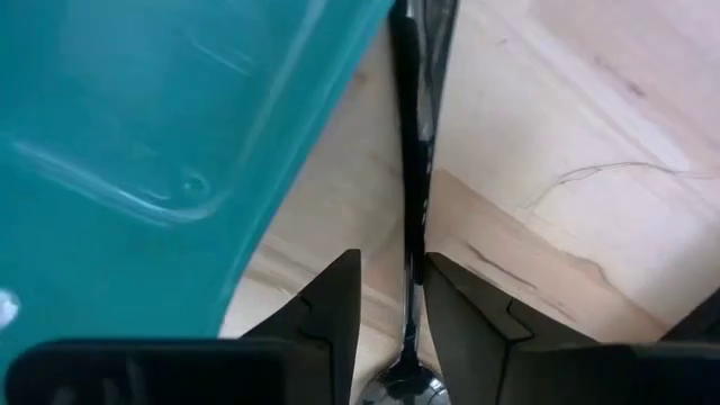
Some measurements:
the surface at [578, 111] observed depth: 10.2 cm
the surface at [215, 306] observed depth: 11.9 cm
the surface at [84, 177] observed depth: 10.0 cm
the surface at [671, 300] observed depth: 12.8 cm
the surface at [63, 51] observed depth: 8.9 cm
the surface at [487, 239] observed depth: 11.6 cm
